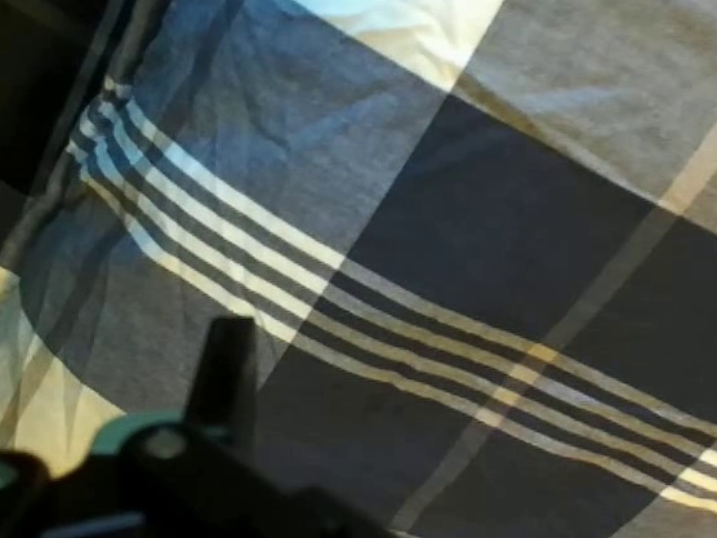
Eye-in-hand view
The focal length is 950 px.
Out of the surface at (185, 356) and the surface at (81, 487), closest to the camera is the surface at (81, 487).
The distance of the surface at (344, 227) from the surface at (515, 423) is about 9.5 centimeters.
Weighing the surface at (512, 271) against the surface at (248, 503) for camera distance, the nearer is the surface at (248, 503).
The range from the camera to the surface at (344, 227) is 29.5 centimeters.
